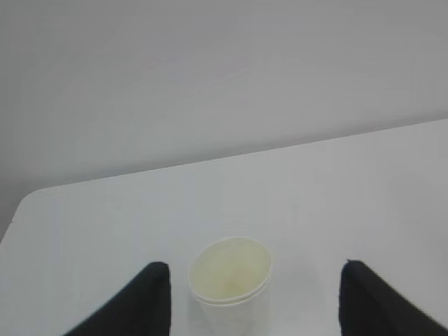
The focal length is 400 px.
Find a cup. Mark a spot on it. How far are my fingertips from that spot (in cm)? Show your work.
Where the fingertips would meet: at (255, 291), depth ≈ 12.0 cm
Cup: at (229, 276), depth ≈ 39.8 cm
Ahead = object depth − fingertip depth = 39.8 − 12.0 = 27.8 cm
Right of the fingertips ≈ -2.0 cm
Down from the fingertips ≈ 5.8 cm
Straight-line distance = √(ahead² + right² + down²) = √(27.8² + (-2.0)² + 5.8²) = 28.5 cm
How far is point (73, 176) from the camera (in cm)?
65.2
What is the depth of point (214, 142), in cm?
64.8
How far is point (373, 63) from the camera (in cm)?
59.7
